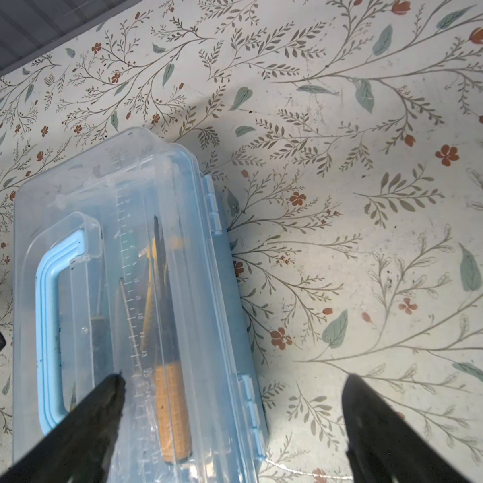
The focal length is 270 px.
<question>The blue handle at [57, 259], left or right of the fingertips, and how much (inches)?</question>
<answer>left by 4.9 inches</answer>
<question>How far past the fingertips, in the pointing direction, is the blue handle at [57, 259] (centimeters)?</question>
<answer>10.8 centimeters</answer>
